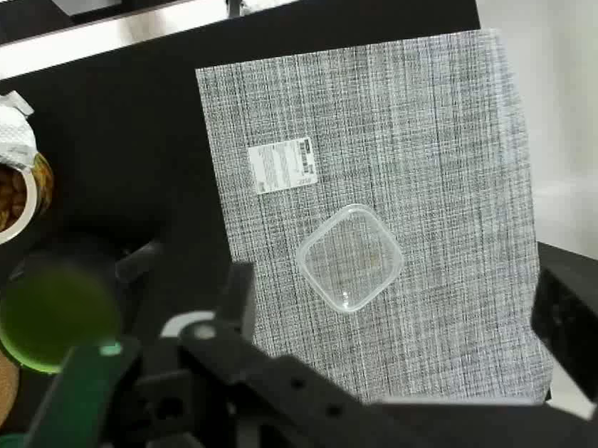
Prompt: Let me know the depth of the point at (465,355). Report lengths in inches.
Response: about 23.4 in

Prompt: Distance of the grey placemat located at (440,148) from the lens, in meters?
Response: about 0.544 m

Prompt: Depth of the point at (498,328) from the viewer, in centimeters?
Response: about 59.8 cm

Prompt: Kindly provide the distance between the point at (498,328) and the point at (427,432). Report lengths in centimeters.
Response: about 55.7 cm

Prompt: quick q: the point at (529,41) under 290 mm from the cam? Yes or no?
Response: no

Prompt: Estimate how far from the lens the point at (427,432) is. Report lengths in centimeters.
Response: about 8.7 cm

